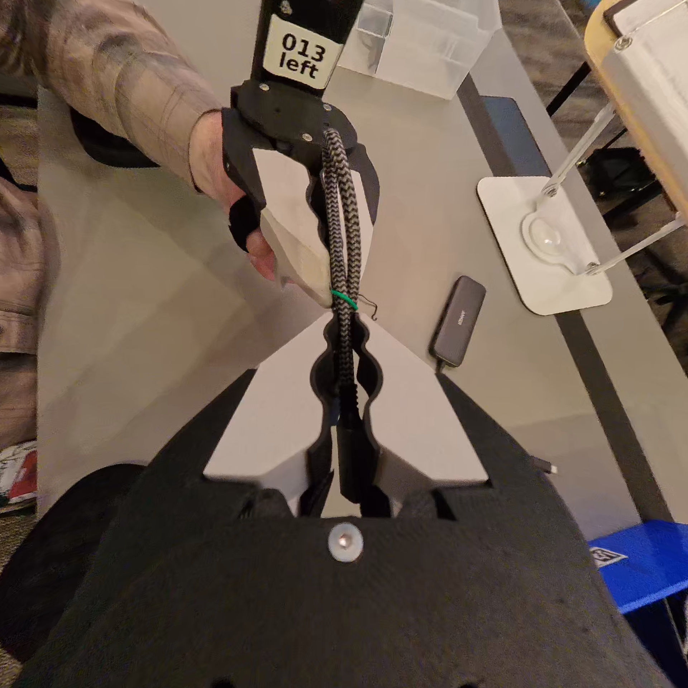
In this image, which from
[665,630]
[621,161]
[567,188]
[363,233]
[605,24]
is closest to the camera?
[363,233]

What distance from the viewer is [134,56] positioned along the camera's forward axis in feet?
0.751

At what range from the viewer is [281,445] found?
71 mm

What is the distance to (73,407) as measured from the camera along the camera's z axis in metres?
0.247

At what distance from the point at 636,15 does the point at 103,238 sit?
564 mm

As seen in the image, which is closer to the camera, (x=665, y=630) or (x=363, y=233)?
(x=363, y=233)

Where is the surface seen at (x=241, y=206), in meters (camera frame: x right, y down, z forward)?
(-0.061, -0.082, 0.172)

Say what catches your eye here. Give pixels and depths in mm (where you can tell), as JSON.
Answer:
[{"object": "green twist tie", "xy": [345, 298]}, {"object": "folded braided cable", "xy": [340, 238]}, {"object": "dark hub", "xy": [459, 320], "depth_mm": 347}, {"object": "grey desk", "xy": [148, 297], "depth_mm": 287}]

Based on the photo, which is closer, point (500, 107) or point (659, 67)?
point (659, 67)

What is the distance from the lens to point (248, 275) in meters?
0.317

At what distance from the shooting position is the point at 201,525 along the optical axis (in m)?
0.055

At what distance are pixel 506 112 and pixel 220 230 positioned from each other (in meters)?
0.533

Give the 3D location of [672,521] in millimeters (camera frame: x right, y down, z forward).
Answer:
(389, 210, 342)

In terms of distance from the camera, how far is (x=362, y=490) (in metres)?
0.116

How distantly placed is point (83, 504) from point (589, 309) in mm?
605

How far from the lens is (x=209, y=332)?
0.290 metres

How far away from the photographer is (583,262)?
1.405 feet

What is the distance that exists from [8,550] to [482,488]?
50.4 cm
